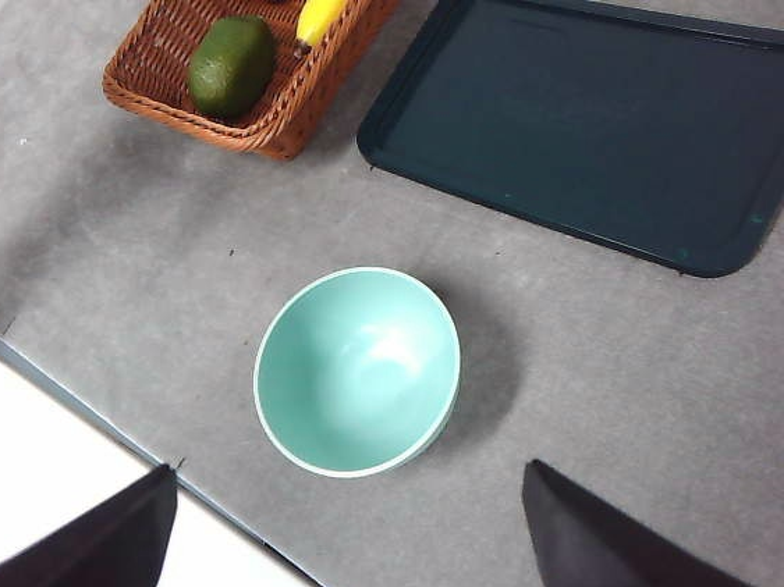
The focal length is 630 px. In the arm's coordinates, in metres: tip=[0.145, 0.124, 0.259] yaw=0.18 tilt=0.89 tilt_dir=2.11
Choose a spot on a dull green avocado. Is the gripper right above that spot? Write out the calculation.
Dull green avocado: at (231, 66)
Spot straight below the gripper: (530, 576)
Gap right in the picture ≈ -0.166 m
Gap up in the picture ≈ 0.349 m
Picture right, in the arm's axes = (cos(yaw), sin(yaw)) = (cos(0.18), sin(0.18)) = (0.984, 0.179)
Picture up, in the arm's axes = (-sin(yaw), cos(yaw)) = (-0.179, 0.984)
Move = gap right × picture right + gap up × picture up = -0.166 × (0.984, 0.179) + 0.349 × (-0.179, 0.984) = (-0.226, 0.314) m
New position = tip + move = (0.145, 0.124) + (-0.226, 0.314) = (-0.081, 0.438) m
Length of the move = √((-0.226)² + 0.314²) = 0.387 m
Lined up (within 0.02 m)? 0.387 ≥ 0.02, so no
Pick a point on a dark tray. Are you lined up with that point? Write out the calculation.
Dark tray: at (621, 128)
Spot straight below the gripper: (530, 576)
Gap right in the picture ≈ 0.085 m
Gap up in the picture ≈ 0.260 m
Picture right, in the arm's axes = (cos(yaw), sin(yaw)) = (cos(0.18), sin(0.18)) = (0.984, 0.179)
Picture up, in the arm's axes = (-sin(yaw), cos(yaw)) = (-0.179, 0.984)
Move = gap right × picture right + gap up × picture up = 0.085 × (0.984, 0.179) + 0.260 × (-0.179, 0.984) = (0.037, 0.271) m
New position = tip + move = (0.145, 0.124) + (0.037, 0.271) = (0.182, 0.395) m
Length of the move = √(0.037² + 0.271²) = 0.274 m
Lined up (within 0.02 m)? 0.274 ≥ 0.02, so no
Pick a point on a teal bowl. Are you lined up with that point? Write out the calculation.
Teal bowl: at (358, 358)
Spot straight below the gripper: (530, 576)
Gap right in the picture ≈ -0.090 m
Gap up in the picture ≈ 0.129 m
Picture right, in the arm's axes = (cos(yaw), sin(yaw)) = (cos(0.18), sin(0.18)) = (0.984, 0.179)
Picture up, in the arm's axes = (-sin(yaw), cos(yaw)) = (-0.179, 0.984)
Move = gap right × picture right + gap up × picture up = -0.090 × (0.984, 0.179) + 0.129 × (-0.179, 0.984) = (-0.112, 0.111) m
New position = tip + move = (0.145, 0.124) + (-0.112, 0.111) = (0.033, 0.235) m
Length of the move = √((-0.112)² + 0.111²) = 0.158 m
Lined up (within 0.02 m)? 0.158 ≥ 0.02, so no
